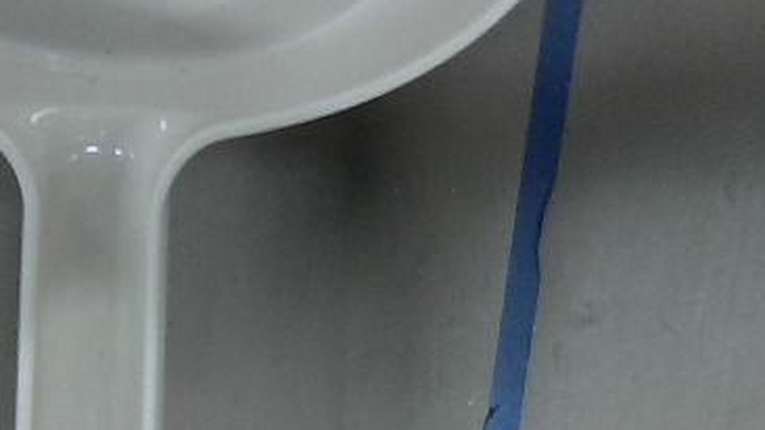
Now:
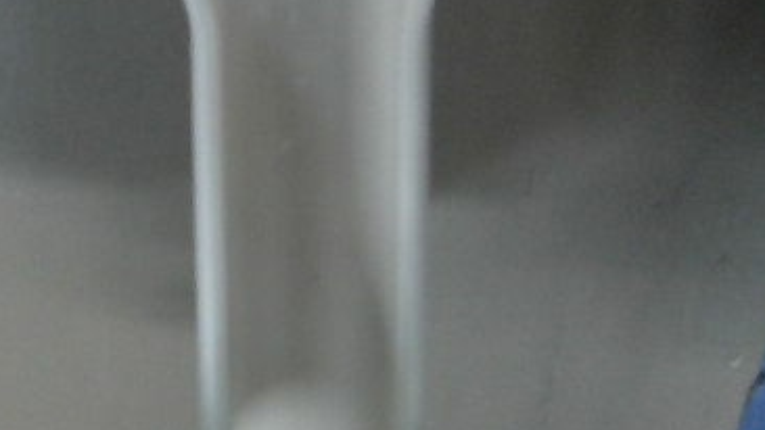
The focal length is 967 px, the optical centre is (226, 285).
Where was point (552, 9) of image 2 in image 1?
[314, 147]
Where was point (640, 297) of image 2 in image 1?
[398, 355]
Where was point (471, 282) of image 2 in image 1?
[275, 350]
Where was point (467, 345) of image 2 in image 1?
[275, 401]
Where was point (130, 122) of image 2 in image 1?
[10, 234]
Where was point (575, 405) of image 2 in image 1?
out of view
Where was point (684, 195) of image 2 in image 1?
[418, 276]
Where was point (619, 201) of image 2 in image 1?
[374, 283]
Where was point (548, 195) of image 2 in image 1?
[324, 280]
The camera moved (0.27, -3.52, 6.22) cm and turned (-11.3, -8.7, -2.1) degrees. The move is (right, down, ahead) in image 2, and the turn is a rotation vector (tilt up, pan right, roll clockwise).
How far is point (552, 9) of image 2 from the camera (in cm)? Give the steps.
Same point in image 1: (314, 147)
Lens distortion: small
Corrected for the turn = (314, 147) rotated by (11.3, 8.7, 2.1) degrees = (483, -56)
Shift in x = 483 − 552 = -69 px
Pixels from centre = 483 − 226 = 257 px
Depth = (focal length × move right − pixels from centre × move ahead) / shift = (967 × 0.27 − 257 × 6.22) / (-69) = (261.09 − 1598.54) / (-69) = -1337.45 / (-69) = 19.4 cm
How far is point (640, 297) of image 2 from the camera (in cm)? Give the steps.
Same point in image 1: (398, 355)
Lens distortion: small
Corrected for the turn = (398, 355) rotated by (11.3, 8.7, 2.1) degrees = (557, 172)
Shift in y = 172 − 297 = -125 px
Pixels from centre = 172 − 285 = -113 px
Depth = (focal length × move down − pixels from centre × move ahead) / shift = (967 × (-3.52) − (-113) × 6.22) / (-125) = (-3403.84 − (-702.86)) / (-125) = -2700.98 / (-125) = 21.6 cm
